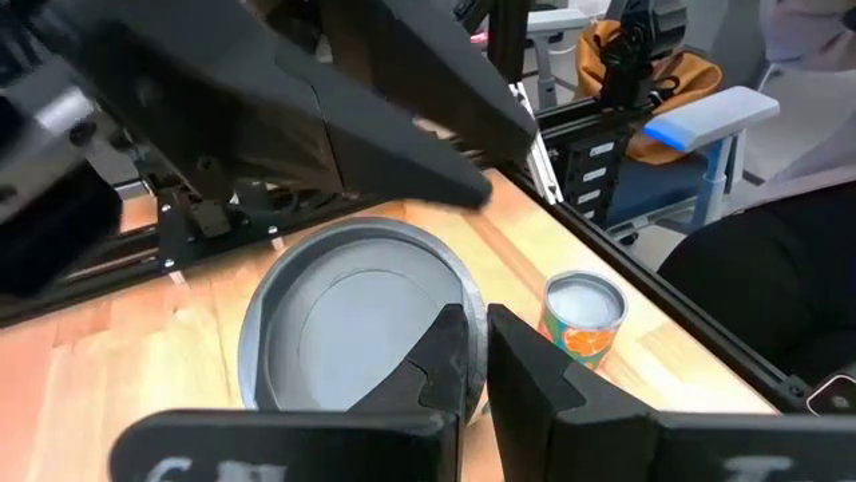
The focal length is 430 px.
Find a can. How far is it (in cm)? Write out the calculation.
Location: (583, 313)
Endpoints: (545, 297), (616, 333)
Span in pixels = √((616 − 545)² + (333 − 297)²) = 80 px
True span ≈ 6.0 cm
Distance from the camera = focal length × true span / span in pixels = 430 × 6.0 / 80 = 32.2 cm
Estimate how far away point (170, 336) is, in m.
0.401
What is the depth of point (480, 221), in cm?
50.7
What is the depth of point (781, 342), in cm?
52.6
